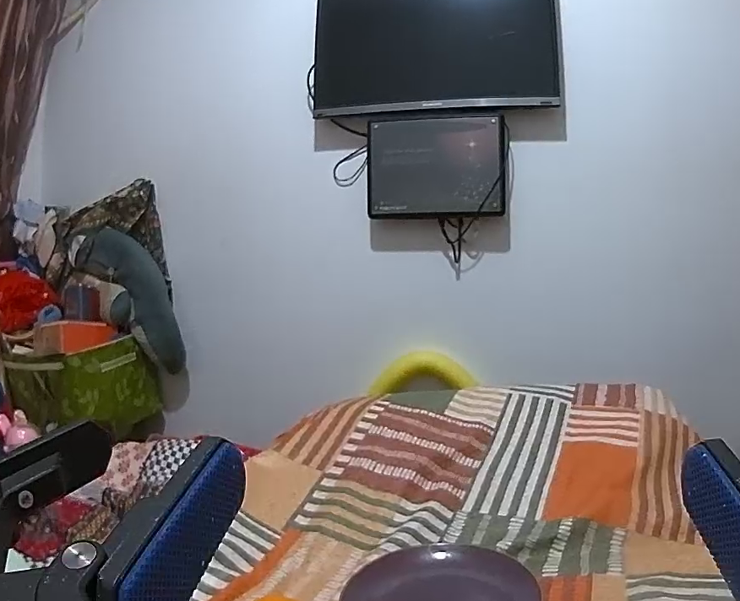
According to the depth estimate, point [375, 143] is 1.46 metres from the camera.
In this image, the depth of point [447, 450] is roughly 0.73 metres.
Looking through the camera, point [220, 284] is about 1.73 metres away.
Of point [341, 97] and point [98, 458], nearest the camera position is point [98, 458].
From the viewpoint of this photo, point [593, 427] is 0.74 metres away.
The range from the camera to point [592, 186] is 1.38 metres.
